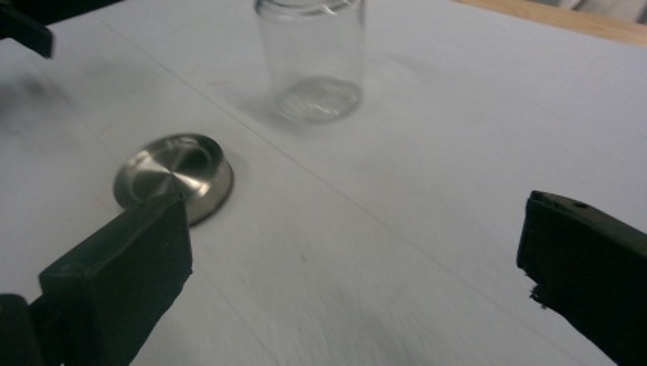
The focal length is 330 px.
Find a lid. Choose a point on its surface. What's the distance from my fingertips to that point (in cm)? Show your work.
Where the fingertips would meet: at (349, 202), depth ≈ 11.2 cm
Lid: at (174, 177), depth ≈ 21.8 cm
Ahead = object depth - fingertip depth = 21.8 - 11.2 = 10.6 cm
Right of the fingertips ≈ -10.7 cm
Down from the fingertips ≈ -1.0 cm
Straight-line distance = √(ahead² + right² + down²) = √(10.6² + (-10.7)² + (-1.0)²) = 15.1 cm
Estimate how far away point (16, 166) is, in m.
0.26
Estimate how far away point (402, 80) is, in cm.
30.2
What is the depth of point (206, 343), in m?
0.16
